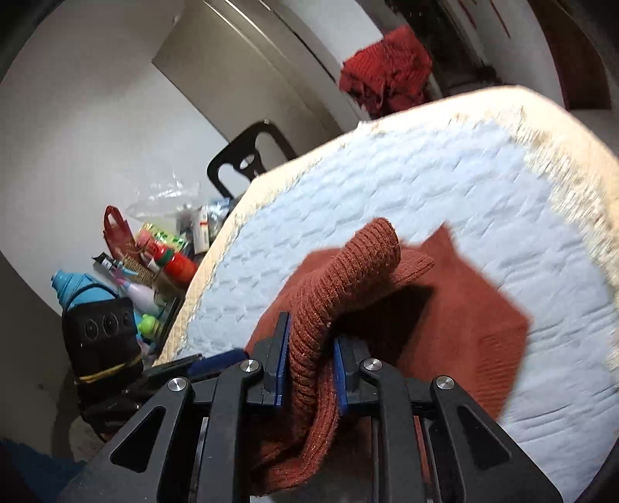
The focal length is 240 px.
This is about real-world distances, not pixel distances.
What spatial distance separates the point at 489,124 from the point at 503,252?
254 millimetres

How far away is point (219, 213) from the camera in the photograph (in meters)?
0.717

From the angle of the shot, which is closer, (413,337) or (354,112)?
(413,337)

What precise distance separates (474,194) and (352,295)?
21.0cm

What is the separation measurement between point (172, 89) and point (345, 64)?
98.2 cm

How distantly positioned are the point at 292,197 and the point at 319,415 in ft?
1.450

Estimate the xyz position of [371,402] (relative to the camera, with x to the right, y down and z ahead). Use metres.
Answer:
(0.021, 0.048, 0.067)

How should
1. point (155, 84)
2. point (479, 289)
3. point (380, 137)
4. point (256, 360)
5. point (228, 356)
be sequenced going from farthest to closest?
point (155, 84)
point (380, 137)
point (228, 356)
point (479, 289)
point (256, 360)

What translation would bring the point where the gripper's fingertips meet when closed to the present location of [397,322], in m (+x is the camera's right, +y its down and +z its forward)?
(0.061, 0.008, 0.024)

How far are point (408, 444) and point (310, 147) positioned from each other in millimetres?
1289

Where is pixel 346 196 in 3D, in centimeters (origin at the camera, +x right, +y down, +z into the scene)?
(5.9, -9.7, 35.6)

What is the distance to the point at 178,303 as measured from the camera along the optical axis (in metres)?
0.521

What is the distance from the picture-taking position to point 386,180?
12.63 inches

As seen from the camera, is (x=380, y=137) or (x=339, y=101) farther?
(x=339, y=101)

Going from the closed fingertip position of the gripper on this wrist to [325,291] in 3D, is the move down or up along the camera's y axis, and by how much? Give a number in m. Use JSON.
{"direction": "up", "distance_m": 0.022}

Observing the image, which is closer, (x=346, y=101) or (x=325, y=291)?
(x=325, y=291)

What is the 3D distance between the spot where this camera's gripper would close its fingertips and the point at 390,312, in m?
0.063

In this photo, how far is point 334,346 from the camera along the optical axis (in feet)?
0.323

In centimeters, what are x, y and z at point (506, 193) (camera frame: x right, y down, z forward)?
(20.6, -6.9, 17.5)

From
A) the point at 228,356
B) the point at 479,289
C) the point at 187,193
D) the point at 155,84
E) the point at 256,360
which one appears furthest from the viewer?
the point at 155,84

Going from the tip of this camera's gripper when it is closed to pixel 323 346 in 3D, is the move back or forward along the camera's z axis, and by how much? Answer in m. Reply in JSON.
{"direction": "back", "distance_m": 0.029}

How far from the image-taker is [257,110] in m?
1.060

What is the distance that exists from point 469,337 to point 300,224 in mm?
312

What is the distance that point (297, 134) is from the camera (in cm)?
112.0

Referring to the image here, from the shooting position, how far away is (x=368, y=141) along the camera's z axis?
448mm

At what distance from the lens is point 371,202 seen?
0.309m

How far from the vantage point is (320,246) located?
31.8 centimetres
